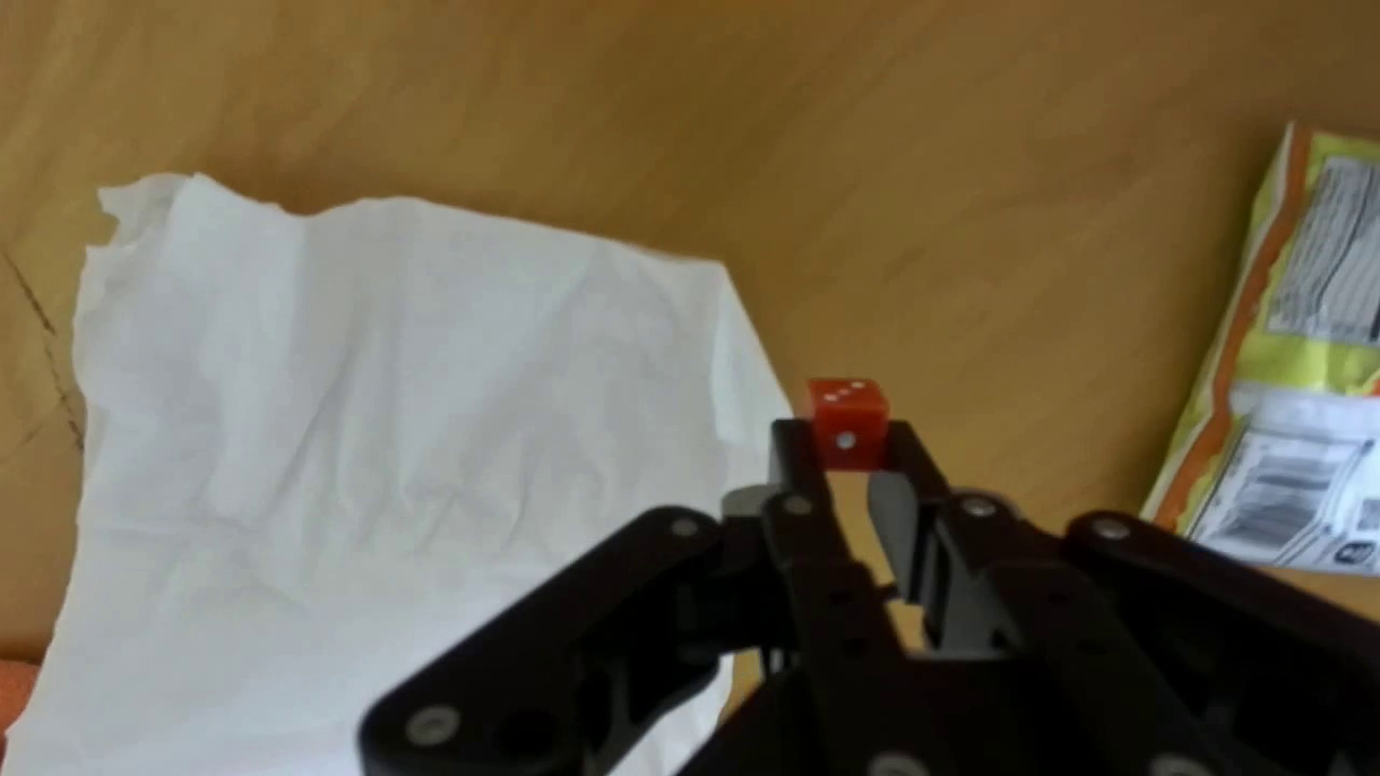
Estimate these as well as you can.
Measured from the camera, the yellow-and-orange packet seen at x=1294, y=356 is 21.0 cm away.
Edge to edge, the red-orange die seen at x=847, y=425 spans 1.5 cm.
